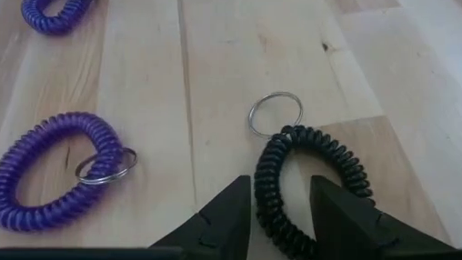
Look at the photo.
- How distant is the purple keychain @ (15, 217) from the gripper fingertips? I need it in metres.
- 0.102m.
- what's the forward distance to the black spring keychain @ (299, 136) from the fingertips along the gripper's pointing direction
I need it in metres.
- 0.022m.
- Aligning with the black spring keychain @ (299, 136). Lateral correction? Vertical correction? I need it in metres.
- Right: 0.009m, then up: 0.013m.
